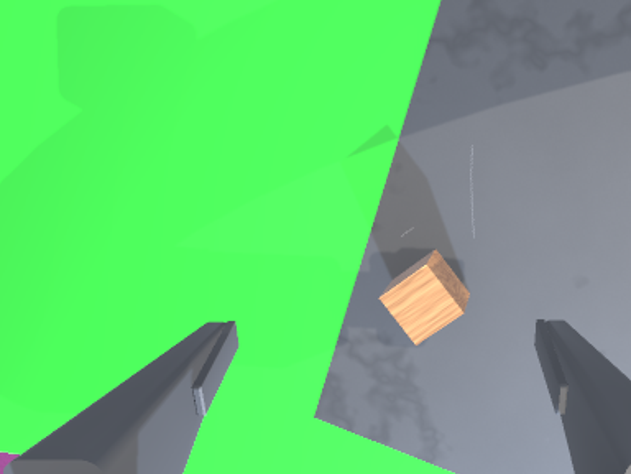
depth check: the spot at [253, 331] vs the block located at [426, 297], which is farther the spot at [253, 331]
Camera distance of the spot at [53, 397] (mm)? 313 mm
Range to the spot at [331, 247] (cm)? 24.8 cm
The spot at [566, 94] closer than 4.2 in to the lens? no
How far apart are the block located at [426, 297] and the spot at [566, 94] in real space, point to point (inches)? 3.4 in
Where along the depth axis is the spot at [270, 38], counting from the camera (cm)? 23.7 cm
